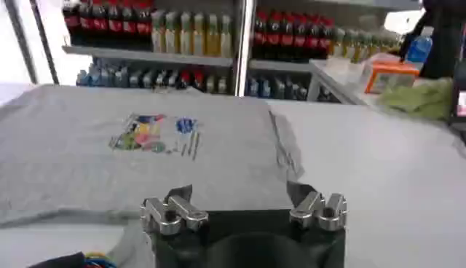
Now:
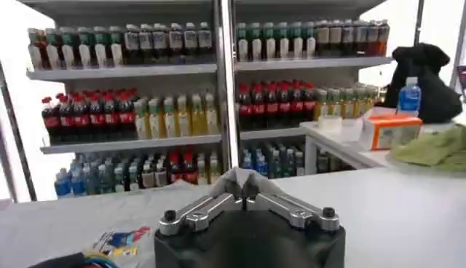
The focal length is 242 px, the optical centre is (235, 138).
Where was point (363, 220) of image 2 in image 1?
[331, 136]
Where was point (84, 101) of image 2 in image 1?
[102, 4]
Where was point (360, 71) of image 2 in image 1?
[388, 15]
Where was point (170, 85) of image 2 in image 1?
[189, 2]
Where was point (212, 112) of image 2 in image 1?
[227, 35]
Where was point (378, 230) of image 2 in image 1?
[339, 143]
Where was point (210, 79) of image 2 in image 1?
[229, 1]
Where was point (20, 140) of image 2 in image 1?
[43, 35]
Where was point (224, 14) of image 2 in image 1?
out of view
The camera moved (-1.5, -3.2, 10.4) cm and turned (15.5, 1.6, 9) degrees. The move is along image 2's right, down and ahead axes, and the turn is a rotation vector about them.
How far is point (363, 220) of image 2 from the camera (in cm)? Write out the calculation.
Same point in image 1: (331, 136)
Lens distortion: small
With the camera's turn undone = (331, 136) rotated by (-15.5, -1.6, -9) degrees = (329, 187)
Shift in x = 329 - 363 = -34 px
Pixels from centre = 329 - 235 = 94 px
Depth = (focal length * move right - pixels from centre * move ahead) / shift = (242 * (-1.5) - 94 * 10.4) / (-34) = (-363 - 977.6) / (-34) = -1340.6 / (-34) = 39.4 cm
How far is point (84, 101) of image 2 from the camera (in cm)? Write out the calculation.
Same point in image 1: (102, 4)
Lens distortion: small
With the camera's turn undone = (102, 4) rotated by (-15.5, -1.6, -9) degrees = (93, 99)
Shift in x = 93 - 84 = 9 px, too small to triangulate
Depth by eye ≈ 119.4 cm
